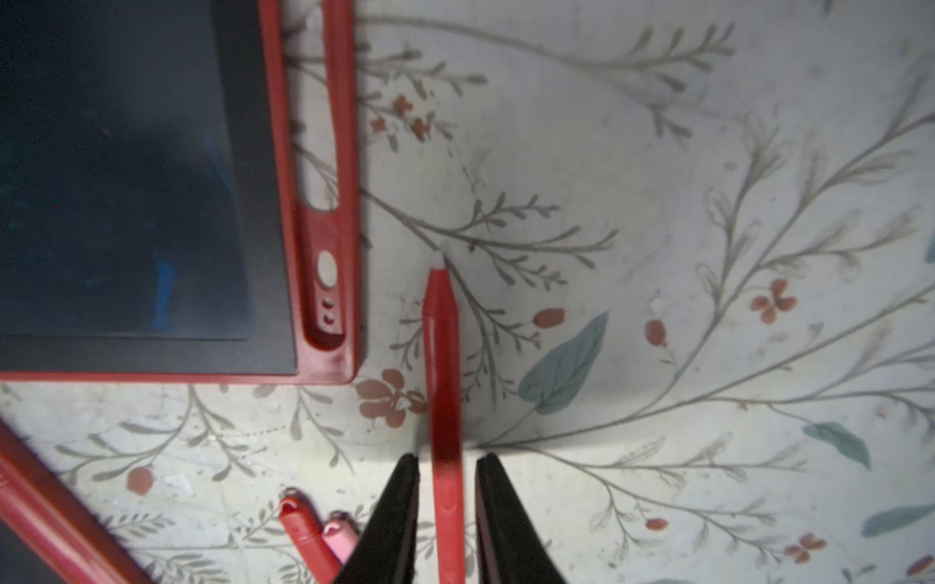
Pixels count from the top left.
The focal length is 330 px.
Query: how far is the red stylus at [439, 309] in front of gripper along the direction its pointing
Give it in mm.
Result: 8
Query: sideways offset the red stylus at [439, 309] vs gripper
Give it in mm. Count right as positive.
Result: -4
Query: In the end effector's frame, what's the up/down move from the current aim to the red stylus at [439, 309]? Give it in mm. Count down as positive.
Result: -47
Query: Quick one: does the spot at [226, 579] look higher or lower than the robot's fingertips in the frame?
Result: lower
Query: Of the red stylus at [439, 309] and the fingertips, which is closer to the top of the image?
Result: the red stylus at [439, 309]
